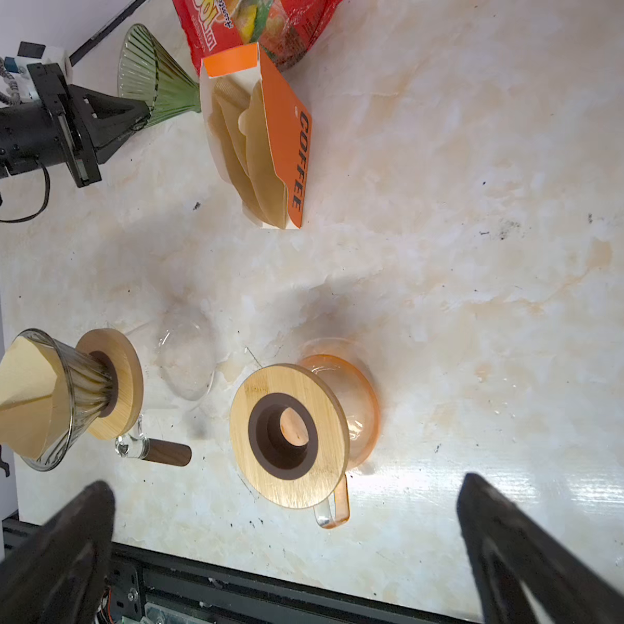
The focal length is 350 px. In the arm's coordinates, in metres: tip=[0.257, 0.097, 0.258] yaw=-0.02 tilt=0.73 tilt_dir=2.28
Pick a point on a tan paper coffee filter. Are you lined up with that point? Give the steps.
Tan paper coffee filter: at (29, 395)
Spot straight below the gripper: (424, 370)
Gap right in the image ≈ -0.313 m
Gap up in the image ≈ -0.021 m
Image right, in the arm's axes = (cos(yaw), sin(yaw)) = (cos(-0.02), sin(-0.02)) = (1.000, -0.020)
Image up, in the arm's axes = (-sin(yaw), cos(yaw)) = (0.020, 1.000)
Move = gap right · image right + gap up · image up = -0.313 · (1.000, -0.020) + (-0.021) · (0.020, 1.000) = (-0.313, -0.015) m
New position = tip + move = (0.257, 0.097) + (-0.313, -0.015) = (-0.056, 0.082) m
Length of the move = √((-0.313)² + (-0.015)²) = 0.313 m
Lined up (within 0.02 m)? 0.313 ≥ 0.02, so no
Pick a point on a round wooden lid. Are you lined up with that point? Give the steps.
Round wooden lid: at (293, 473)
Spot straight below the gripper: (424, 370)
Gap right in the image ≈ -0.078 m
Gap up in the image ≈ -0.063 m
Image right, in the arm's axes = (cos(yaw), sin(yaw)) = (cos(-0.02), sin(-0.02)) = (1.000, -0.020)
Image up, in the arm's axes = (-sin(yaw), cos(yaw)) = (0.020, 1.000)
Move = gap right · image right + gap up · image up = -0.078 · (1.000, -0.020) + (-0.063) · (0.020, 1.000) = (-0.079, -0.061) m
New position = tip + move = (0.257, 0.097) + (-0.079, -0.061) = (0.178, 0.036) m
Length of the move = √((-0.079)² + (-0.061)²) = 0.100 m
Lined up (within 0.02 m)? 0.100 ≥ 0.02, so no
